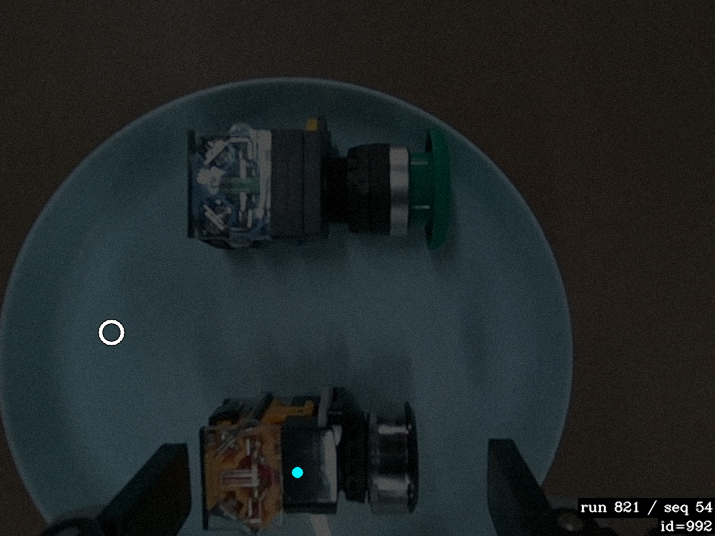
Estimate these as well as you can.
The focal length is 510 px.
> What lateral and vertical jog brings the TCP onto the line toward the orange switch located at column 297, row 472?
13 mm to the left; 0 mm down
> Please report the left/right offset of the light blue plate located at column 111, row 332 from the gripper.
81 mm to the left
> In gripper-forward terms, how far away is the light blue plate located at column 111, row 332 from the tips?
~13 mm
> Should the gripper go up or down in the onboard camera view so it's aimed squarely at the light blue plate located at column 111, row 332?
up
